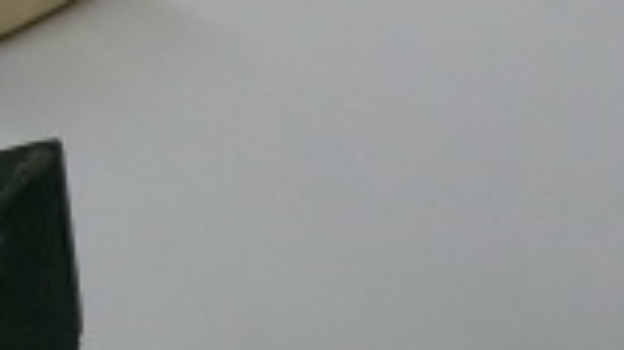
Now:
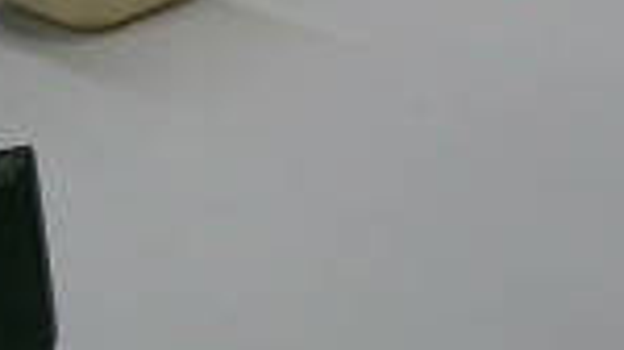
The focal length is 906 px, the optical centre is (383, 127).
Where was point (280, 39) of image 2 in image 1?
[207, 49]
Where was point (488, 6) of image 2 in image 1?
out of view
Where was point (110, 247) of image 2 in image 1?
out of view
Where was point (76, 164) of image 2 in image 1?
out of view
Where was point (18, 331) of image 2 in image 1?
on the gripper
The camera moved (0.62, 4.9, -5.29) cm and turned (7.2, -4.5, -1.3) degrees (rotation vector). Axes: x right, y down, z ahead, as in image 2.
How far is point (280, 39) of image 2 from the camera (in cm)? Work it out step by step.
Same point in image 1: (207, 49)
Lens distortion: small
With the camera's turn undone = (207, 49) rotated by (-7.2, 4.5, 1.3) degrees = (281, 160)
Parallax in y = 160 - 39 = 121 px
Pixels from centre = 160 - 127 = 33 px
Depth = (focal length · move down - pixels from centre · move ahead) / parallax = (906 · 4.9 - 33 · (-5.29)) / 121 = (4439.4 - (-174.57)) / 121 = 4613.97 / 121 = 38.1 cm
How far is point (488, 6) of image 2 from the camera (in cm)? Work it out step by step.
Same point in image 1: out of view, so can't triangulate
Depth by eye ≈ 41.7 cm
